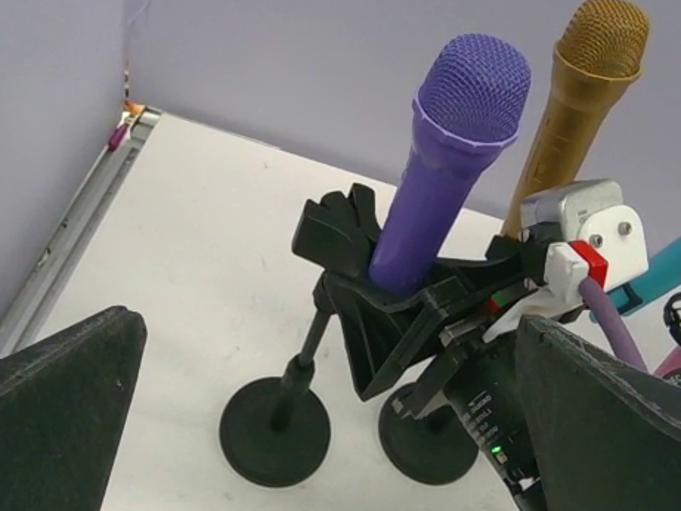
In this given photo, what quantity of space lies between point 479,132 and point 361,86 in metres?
0.54

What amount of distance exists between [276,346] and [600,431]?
614mm

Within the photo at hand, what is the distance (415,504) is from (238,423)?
0.19m

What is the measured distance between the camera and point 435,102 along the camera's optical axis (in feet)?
0.88

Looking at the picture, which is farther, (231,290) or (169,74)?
(169,74)

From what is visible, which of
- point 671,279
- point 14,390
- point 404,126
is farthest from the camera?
point 404,126

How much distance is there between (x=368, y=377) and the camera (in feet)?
1.18

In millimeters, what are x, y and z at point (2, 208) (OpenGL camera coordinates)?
(-319, 44, -603)

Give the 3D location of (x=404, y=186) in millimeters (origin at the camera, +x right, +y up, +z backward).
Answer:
(31, 34, -315)

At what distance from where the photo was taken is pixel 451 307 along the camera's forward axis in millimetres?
286

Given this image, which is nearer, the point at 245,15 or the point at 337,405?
the point at 337,405

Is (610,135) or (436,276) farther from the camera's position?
(610,135)

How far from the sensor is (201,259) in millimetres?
740

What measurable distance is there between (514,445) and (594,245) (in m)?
0.10

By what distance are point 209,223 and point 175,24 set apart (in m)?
0.24

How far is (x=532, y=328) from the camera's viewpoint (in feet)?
0.44

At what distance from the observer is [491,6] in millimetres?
666

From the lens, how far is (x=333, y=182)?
86.1cm

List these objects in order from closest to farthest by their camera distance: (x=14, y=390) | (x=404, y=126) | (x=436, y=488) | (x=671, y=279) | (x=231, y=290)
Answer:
(x=14, y=390)
(x=671, y=279)
(x=436, y=488)
(x=231, y=290)
(x=404, y=126)

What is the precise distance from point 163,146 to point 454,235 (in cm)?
39.9

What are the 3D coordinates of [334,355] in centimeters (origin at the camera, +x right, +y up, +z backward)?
(-0.6, -11.0, -70.9)

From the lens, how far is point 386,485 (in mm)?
636

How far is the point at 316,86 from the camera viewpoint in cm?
79.1
